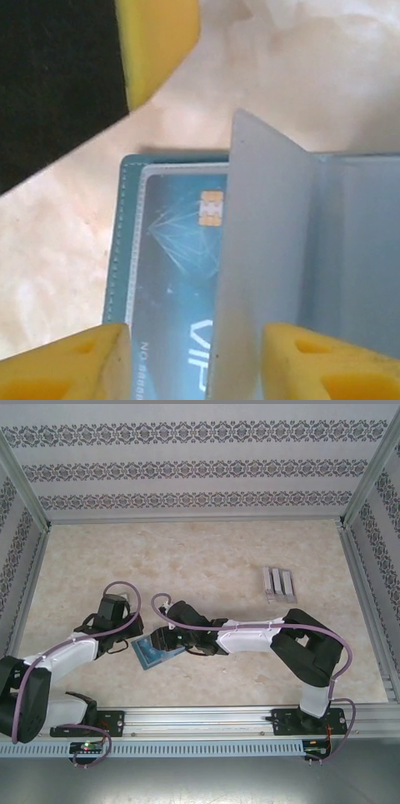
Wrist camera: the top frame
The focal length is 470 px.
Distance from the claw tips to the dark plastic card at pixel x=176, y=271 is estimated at 2.2 inches.
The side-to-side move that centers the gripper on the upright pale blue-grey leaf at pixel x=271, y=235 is 0.7 inches to the right.
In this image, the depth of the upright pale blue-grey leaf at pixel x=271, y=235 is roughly 4.4 inches.
